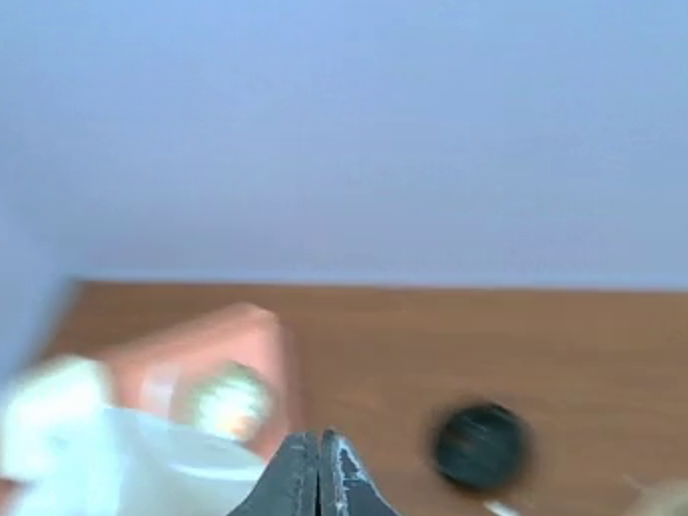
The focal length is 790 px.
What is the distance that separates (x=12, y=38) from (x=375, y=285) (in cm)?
45.8

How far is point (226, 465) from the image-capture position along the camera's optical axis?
478mm

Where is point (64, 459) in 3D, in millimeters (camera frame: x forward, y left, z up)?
(514, 189, -136)

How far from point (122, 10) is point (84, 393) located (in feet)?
1.346

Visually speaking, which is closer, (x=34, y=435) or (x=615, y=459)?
(x=615, y=459)

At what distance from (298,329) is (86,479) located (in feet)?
1.326

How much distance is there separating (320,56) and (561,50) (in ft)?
0.672

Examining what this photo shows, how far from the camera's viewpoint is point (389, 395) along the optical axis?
79.5 cm

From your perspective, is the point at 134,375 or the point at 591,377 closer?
the point at 591,377

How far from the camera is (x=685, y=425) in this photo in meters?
0.680

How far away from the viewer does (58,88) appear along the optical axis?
837 millimetres

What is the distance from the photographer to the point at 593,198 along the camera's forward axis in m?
0.739

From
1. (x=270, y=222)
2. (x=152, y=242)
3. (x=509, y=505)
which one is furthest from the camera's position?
(x=152, y=242)

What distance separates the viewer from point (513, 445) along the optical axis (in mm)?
701

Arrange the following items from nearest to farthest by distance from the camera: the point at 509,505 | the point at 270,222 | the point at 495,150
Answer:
the point at 509,505 < the point at 495,150 < the point at 270,222

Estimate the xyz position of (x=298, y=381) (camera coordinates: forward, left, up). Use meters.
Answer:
(0.844, 0.050, -0.135)

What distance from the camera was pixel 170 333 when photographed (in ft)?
3.141

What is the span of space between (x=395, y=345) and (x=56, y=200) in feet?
1.535

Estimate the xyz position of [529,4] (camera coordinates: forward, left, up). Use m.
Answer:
(0.623, -0.140, 0.190)

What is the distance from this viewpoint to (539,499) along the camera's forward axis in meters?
0.670

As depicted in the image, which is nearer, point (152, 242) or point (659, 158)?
point (659, 158)

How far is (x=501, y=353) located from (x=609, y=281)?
0.134m

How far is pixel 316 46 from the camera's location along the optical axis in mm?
708
